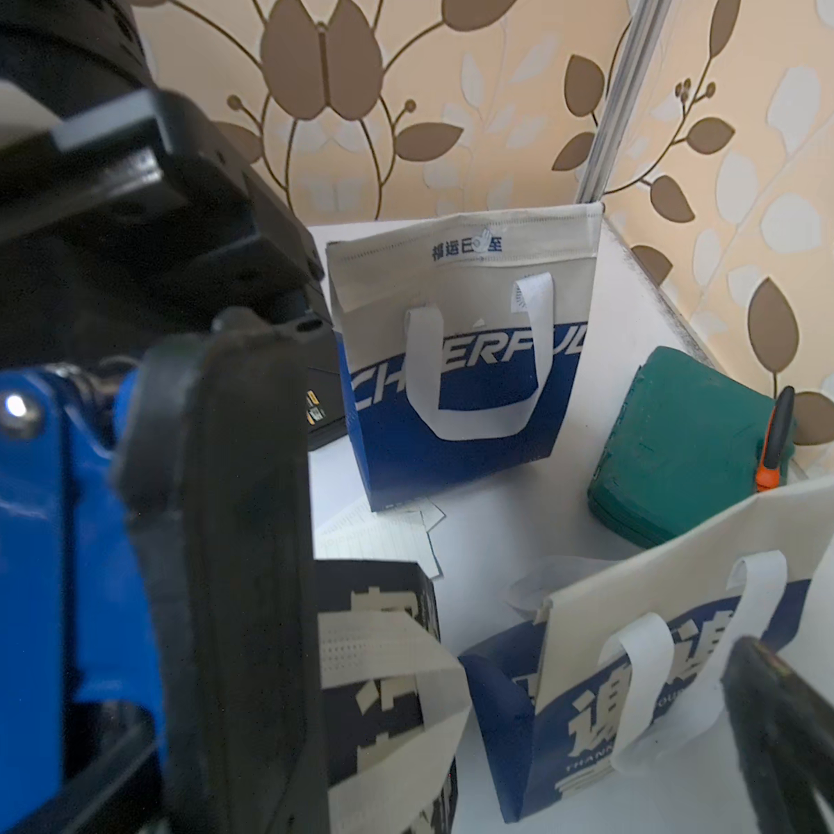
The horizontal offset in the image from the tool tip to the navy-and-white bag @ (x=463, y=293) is 2 cm to the left.
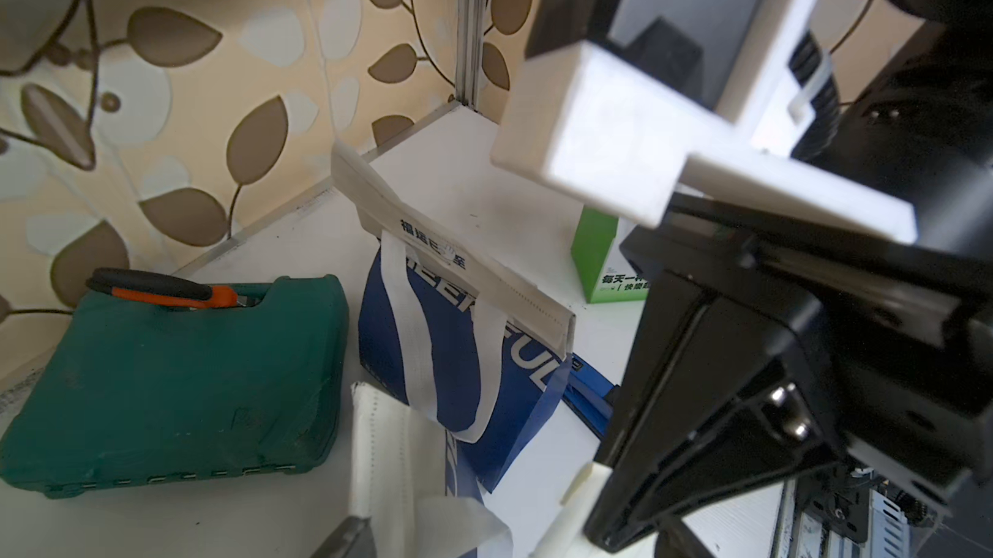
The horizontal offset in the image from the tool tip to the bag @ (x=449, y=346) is 5 cm to the left.
